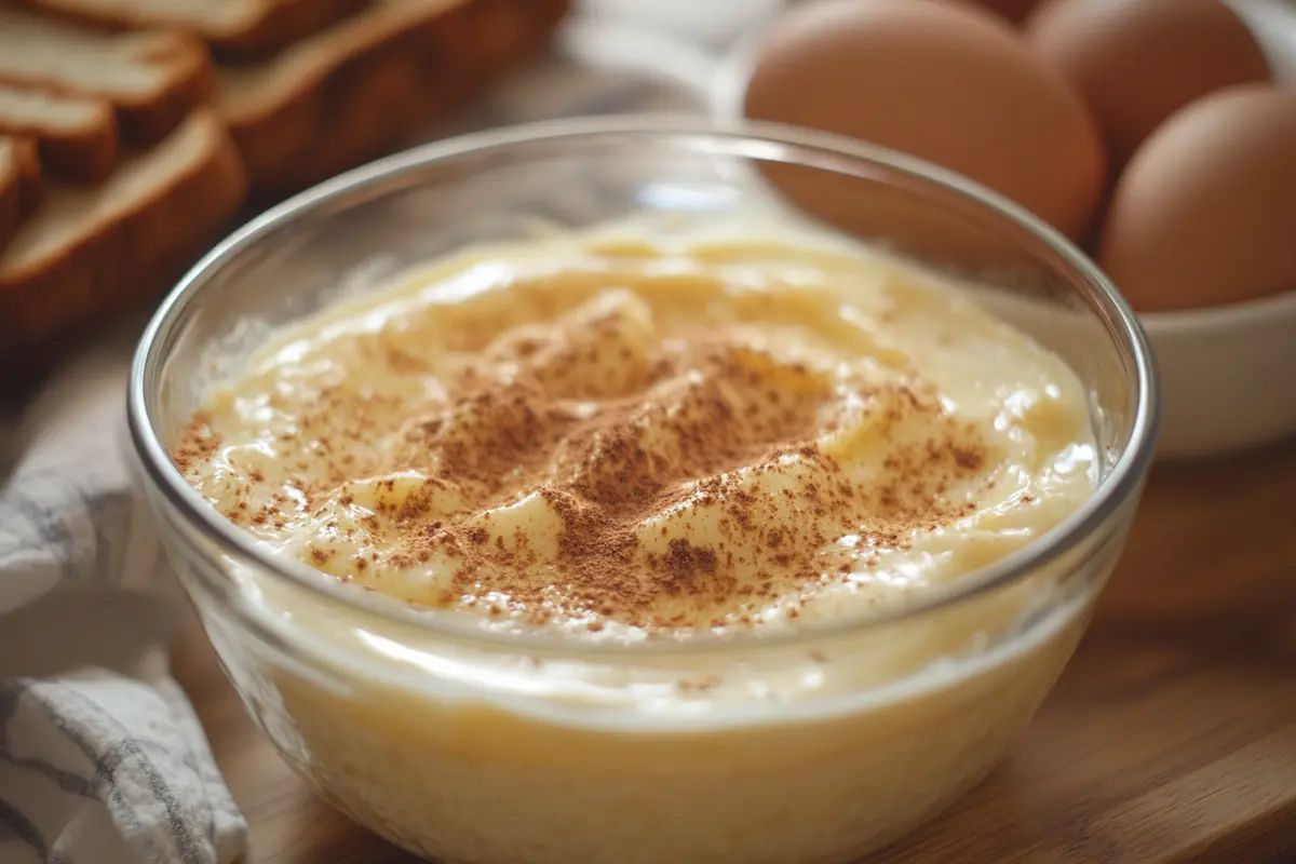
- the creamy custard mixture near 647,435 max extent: 127 mm
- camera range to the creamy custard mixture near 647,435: 301 mm
